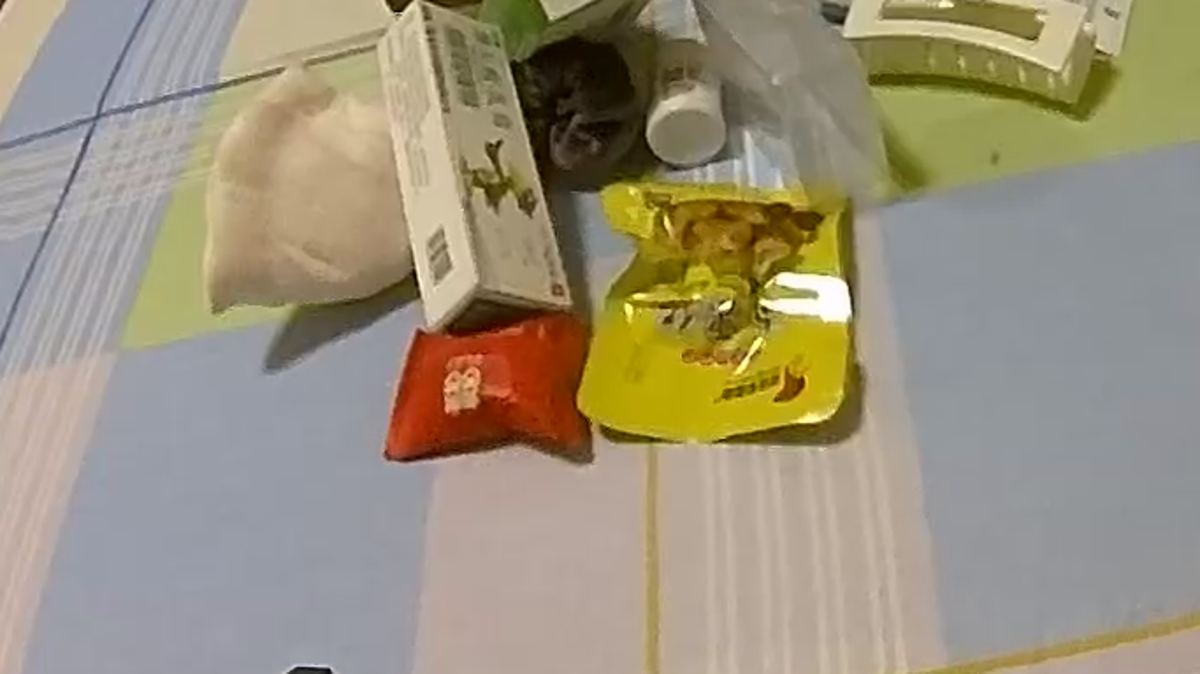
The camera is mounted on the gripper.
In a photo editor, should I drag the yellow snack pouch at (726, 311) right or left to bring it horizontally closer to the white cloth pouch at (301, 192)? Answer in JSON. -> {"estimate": "left"}
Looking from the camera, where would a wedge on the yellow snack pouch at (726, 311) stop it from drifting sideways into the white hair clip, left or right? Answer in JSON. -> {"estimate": "right"}
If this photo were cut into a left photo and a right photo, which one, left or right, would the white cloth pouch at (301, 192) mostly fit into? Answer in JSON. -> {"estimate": "left"}
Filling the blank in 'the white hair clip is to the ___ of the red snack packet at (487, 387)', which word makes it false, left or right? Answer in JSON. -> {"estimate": "left"}
